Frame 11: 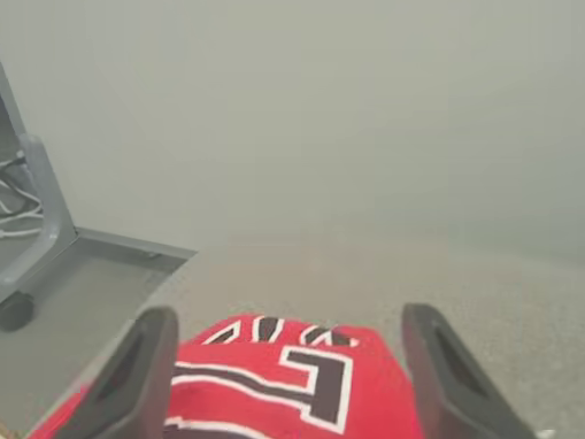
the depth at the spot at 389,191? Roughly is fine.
Around 0.67 m
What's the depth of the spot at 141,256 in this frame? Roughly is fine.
Around 1.02 m
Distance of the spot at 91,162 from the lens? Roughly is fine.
Around 0.86 m
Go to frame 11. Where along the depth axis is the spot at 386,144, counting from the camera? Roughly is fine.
Around 0.64 m
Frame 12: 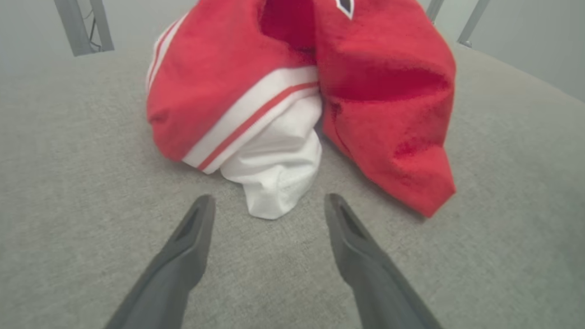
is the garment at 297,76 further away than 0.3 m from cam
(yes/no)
No
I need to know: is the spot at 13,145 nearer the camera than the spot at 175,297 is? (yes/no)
No
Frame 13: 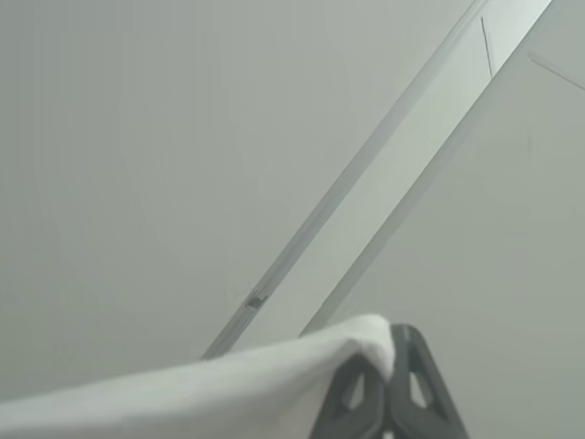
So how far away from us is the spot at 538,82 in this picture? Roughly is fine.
Around 0.72 m
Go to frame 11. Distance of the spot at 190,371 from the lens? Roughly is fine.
Around 0.15 m
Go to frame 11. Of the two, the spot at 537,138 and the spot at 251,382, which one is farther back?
The spot at 537,138
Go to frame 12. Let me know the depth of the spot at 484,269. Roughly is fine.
Around 0.15 m
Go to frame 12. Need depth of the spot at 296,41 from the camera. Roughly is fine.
Around 0.15 m
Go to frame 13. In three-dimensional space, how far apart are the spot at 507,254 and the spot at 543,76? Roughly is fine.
Around 0.26 m
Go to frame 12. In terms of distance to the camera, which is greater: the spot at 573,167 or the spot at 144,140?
The spot at 573,167
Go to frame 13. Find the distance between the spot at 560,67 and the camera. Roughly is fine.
Around 0.72 m
